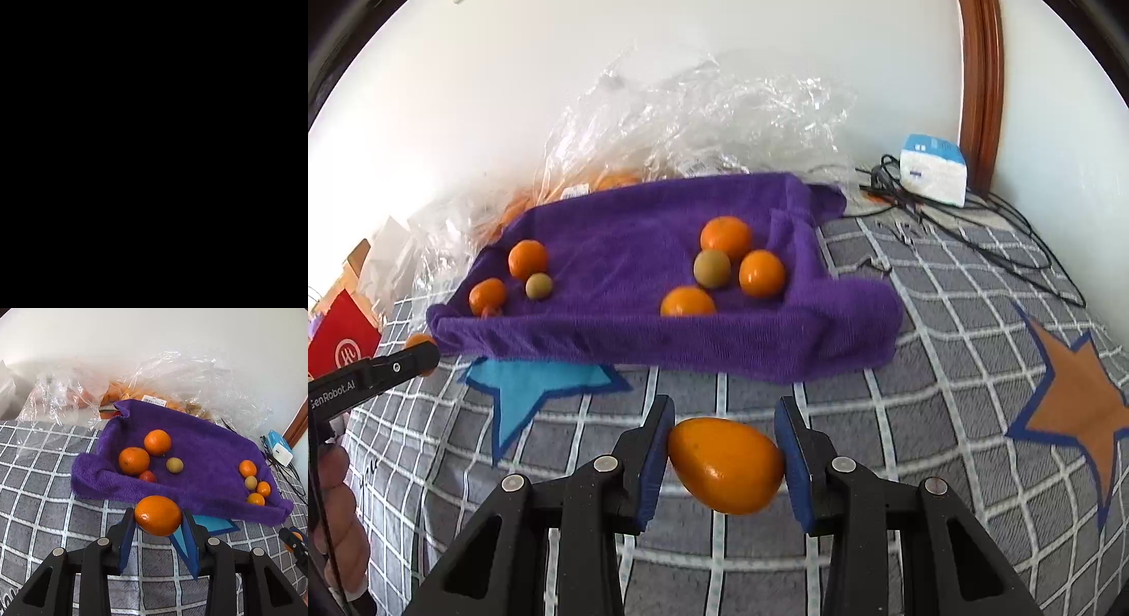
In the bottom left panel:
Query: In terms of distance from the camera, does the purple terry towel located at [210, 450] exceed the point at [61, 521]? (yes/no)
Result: Yes
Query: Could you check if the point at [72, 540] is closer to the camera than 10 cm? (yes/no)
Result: No
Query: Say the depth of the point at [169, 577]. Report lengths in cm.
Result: Close to 13.0 cm.
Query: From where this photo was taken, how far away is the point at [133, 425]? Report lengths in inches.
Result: It's roughly 11.1 in from the lens.
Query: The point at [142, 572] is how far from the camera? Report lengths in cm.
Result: About 12.9 cm.
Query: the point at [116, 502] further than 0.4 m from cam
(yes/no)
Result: No
